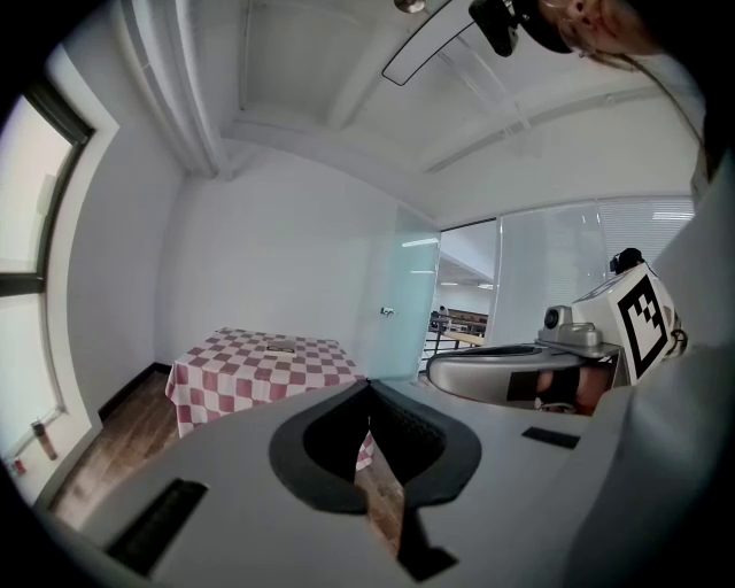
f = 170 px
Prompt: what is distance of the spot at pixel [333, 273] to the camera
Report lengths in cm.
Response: Roughly 187.7 centimetres.

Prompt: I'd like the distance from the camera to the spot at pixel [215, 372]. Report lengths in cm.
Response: The spot at pixel [215, 372] sits about 49.6 centimetres away.

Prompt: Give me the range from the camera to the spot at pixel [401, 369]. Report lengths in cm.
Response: 234.8 centimetres.

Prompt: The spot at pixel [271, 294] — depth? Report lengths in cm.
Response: 159.1 centimetres.

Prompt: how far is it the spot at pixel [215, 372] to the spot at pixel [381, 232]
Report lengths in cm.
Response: Estimated: 208.6 centimetres.

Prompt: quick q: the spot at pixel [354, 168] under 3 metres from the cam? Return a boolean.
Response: True

